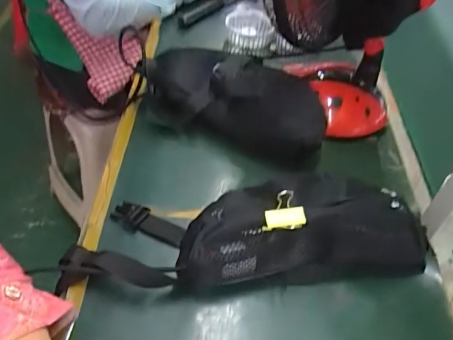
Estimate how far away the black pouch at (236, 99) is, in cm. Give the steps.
Opposite edges: (145, 65), (324, 135)
Real size ≈ 28.0 cm
Size in pixels = sqrt((324 - 145)^2 + (135 - 65)^2) = 192 px
Focal length ≈ 420 px
Depth = focal length * real size / size in pixels = 420 * 28.0 / 192 = 61.2 cm
